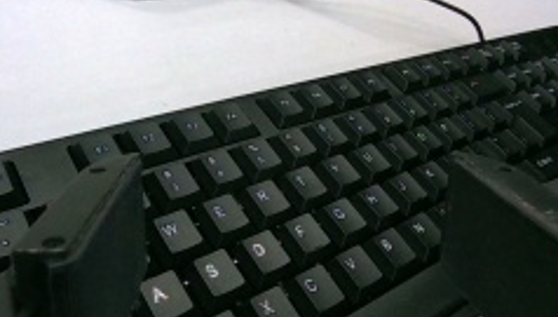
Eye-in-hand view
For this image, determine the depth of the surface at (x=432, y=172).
9.0 in.
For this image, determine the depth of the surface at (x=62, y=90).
8.9 in.
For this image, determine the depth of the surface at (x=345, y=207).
7.8 in.
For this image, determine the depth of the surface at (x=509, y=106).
11.4 in.
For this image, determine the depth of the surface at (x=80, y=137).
7.2 in.
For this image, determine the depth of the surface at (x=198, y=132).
7.8 in.
